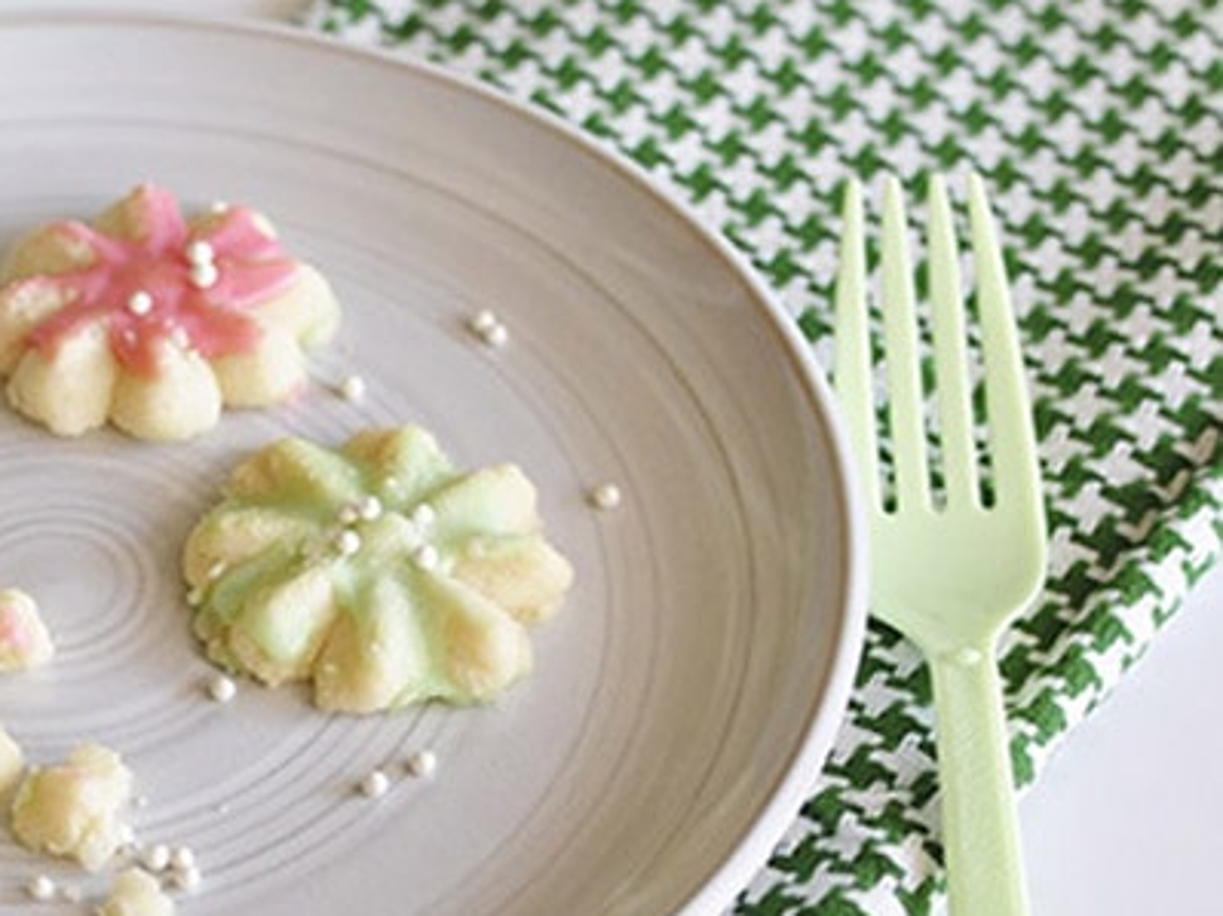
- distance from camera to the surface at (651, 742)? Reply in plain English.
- Looking through the camera, the surface at (651, 742) is about 0.552 m away.
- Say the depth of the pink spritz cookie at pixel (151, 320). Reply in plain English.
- The pink spritz cookie at pixel (151, 320) lies at roughly 0.589 m from the camera.
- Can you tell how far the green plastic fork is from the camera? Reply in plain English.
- Relative to the camera, the green plastic fork sits at a depth of 0.569 m.
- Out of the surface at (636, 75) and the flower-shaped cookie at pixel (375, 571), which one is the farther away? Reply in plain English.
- Checking the surface at (636, 75) against the flower-shaped cookie at pixel (375, 571), the farther from the camera turns out to be the surface at (636, 75).
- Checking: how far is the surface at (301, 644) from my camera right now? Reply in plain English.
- The camera is separated from the surface at (301, 644) by 0.557 m.
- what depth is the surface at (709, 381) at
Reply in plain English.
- In camera coordinates, the surface at (709, 381) has a depth of 0.590 m.
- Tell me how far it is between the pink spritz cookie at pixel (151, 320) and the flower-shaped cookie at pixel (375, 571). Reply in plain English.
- The segment joining the pink spritz cookie at pixel (151, 320) and the flower-shaped cookie at pixel (375, 571) has a length of 0.053 m.
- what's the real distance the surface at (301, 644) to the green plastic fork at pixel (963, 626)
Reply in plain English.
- The green plastic fork at pixel (963, 626) lies at a distance from the surface at (301, 644) of about 0.085 m.
